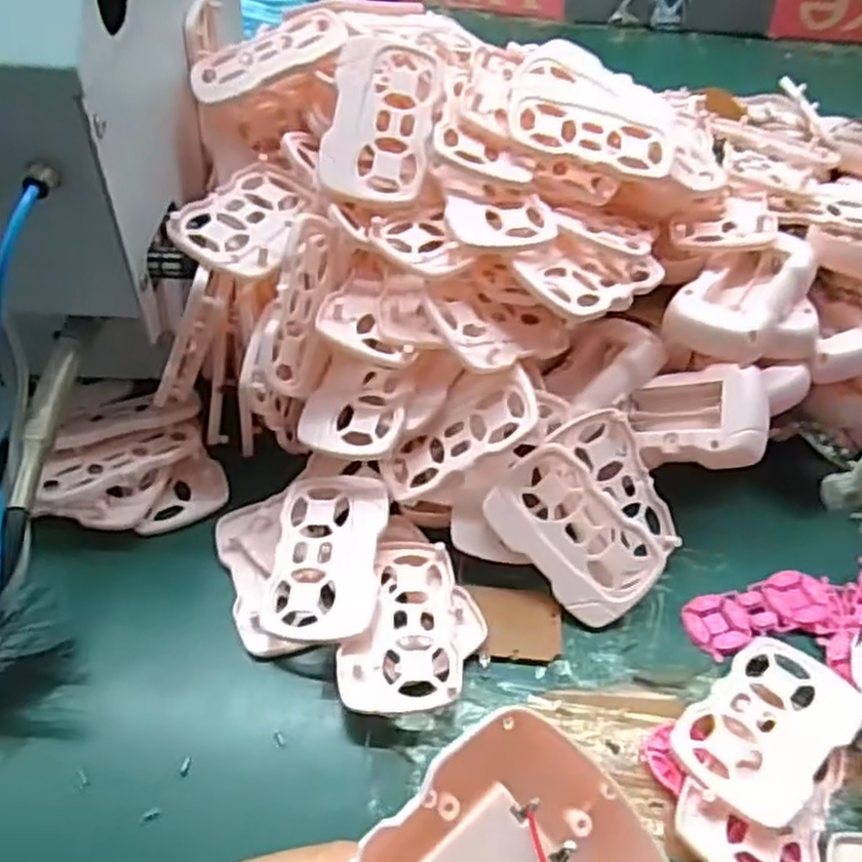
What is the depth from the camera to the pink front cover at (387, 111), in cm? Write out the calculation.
Edge pixels: (393, 37), (361, 202)
True size across the line of sight ~ 8.7 cm
Apparent size = sqrt((393 - 361)**2 + (202 - 37)**2) = 168 px
Focal length ~ 750 px
Depth = focal length * true size / apparent size = 750 * 8.7 / 168 = 38.8 cm
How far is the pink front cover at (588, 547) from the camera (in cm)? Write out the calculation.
Edge pixels: (507, 473), (642, 599)
True size across the line of sight ~ 9.2 cm
Apparent size = sqrt((642 - 507)**2 + (599 - 473)**2) = 185 px
Depth = focal length * true size / apparent size = 750 * 9.2 / 185 = 37.3 cm
